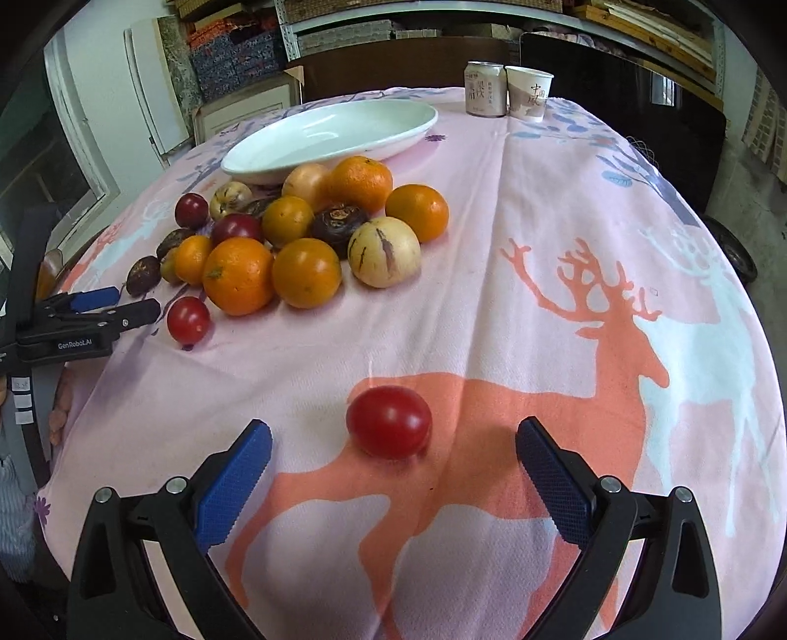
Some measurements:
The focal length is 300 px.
What width must the gripper clear to close on the small red tomato seen at (x=389, y=421)? Answer in cm. Digits only.
3.0
Work out how far the orange seen at (x=236, y=278) is from the camera's viewpoint. Answer in cm. Digits only.
14.1
closest to cam between the small red tomato seen at (x=389, y=421) and the white plate?
small red tomato
